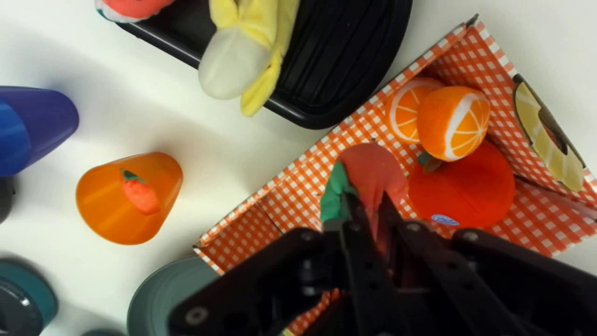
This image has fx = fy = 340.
distance from camera to the larger red plushie at (x=466, y=187) (millimeters): 264
the green leaf at (x=336, y=192) depth value (millimeters): 168
the black plate at (x=326, y=79) z-depth (millimeters): 323
pixel (x=149, y=101) camera distance (millimeters): 348
